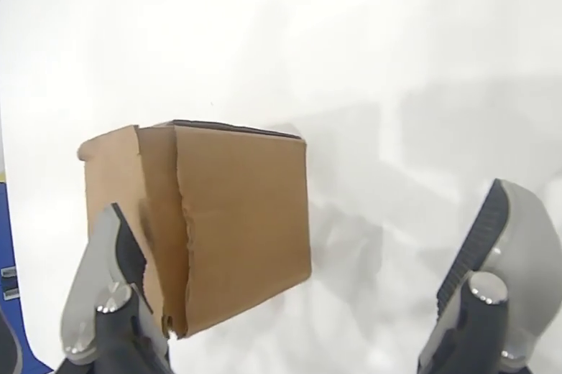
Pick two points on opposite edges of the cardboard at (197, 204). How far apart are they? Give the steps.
Physical span ≈ 8.0 cm
Endpoints: (189, 121), (210, 326)
Span in the image = √((210 - 189)² + (326 - 121)²) = 206 px
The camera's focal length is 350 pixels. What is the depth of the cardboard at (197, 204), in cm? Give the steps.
Distance = focal length · physical span / span in the image = 350 · 8.0 / 206 = 13.6 cm
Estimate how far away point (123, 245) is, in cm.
9.9
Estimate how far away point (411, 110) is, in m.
0.151
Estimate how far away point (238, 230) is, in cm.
14.1
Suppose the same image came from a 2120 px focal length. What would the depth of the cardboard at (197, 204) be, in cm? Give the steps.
Distance = focal length · physical span / span in the image = 2120 · 8.0 / 206 = 82.3 cm
